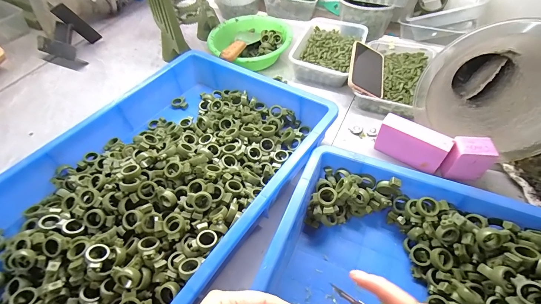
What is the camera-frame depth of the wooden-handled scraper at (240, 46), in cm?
65.9
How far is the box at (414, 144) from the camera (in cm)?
47.0
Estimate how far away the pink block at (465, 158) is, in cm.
44.4
